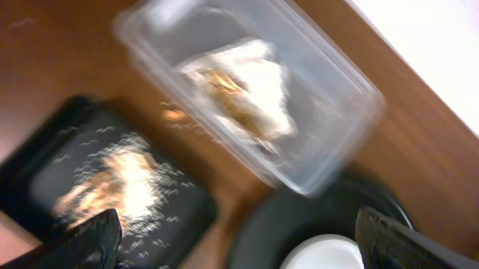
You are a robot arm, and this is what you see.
Question: Do I correct left or right to get aligned with the shallow black tray located at (37, 174)?
Answer: Left.

Question: How far forward, along the gripper's axis, is the shallow black tray located at (37, 174) from the tips of the jaws?
Answer: Approximately 216 mm.

